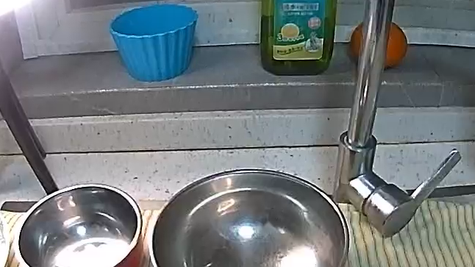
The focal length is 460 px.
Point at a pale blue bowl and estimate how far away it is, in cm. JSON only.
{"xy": [160, 53], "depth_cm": 51.1}
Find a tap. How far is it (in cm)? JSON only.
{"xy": [385, 202], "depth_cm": 39.3}
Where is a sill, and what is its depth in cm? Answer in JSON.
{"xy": [226, 76], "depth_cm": 54.9}
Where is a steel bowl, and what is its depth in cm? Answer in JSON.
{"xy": [246, 249], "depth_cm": 35.7}
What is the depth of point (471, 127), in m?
0.574
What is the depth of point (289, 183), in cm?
36.3
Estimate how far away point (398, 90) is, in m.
0.551
